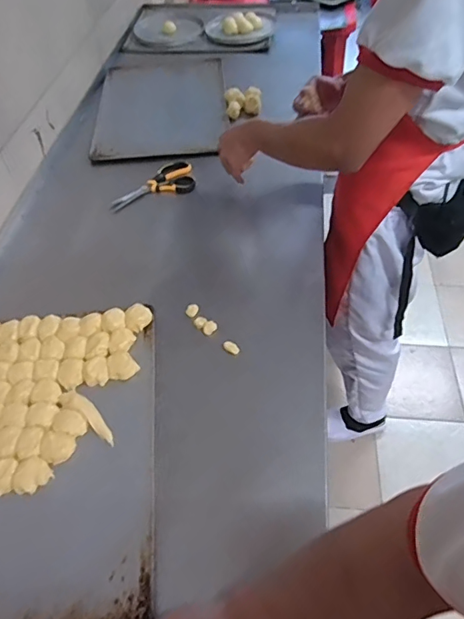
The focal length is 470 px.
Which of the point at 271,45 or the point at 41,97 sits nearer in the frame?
the point at 41,97

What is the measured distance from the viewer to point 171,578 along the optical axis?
0.526 metres

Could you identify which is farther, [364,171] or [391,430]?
[391,430]

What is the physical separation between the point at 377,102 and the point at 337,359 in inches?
29.17

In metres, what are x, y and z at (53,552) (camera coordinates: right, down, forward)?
(-0.214, 0.291, 0.557)

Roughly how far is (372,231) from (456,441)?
98.7 cm

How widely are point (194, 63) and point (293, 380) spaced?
1.094m

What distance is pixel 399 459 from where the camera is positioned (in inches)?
57.31

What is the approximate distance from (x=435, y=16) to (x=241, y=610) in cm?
65.4

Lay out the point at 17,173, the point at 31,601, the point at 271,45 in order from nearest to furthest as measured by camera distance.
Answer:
the point at 31,601 < the point at 17,173 < the point at 271,45

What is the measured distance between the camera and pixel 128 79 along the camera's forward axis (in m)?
1.273

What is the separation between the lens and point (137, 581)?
0.528 meters

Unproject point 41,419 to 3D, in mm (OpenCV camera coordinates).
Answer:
(-267, 155, 653)

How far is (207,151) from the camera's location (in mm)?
1082

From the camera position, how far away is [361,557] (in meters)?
0.365

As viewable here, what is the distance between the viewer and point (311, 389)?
66.7 cm

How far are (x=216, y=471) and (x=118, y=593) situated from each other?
0.173 metres

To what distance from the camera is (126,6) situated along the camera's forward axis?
1540 millimetres

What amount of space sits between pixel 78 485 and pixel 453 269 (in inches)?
73.62

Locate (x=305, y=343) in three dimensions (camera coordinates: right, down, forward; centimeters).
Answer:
(11.3, 5.3, 72.2)

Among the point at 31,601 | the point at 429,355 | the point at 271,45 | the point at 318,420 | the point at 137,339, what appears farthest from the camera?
the point at 429,355

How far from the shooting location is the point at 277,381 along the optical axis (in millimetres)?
679

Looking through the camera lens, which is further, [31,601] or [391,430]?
[391,430]
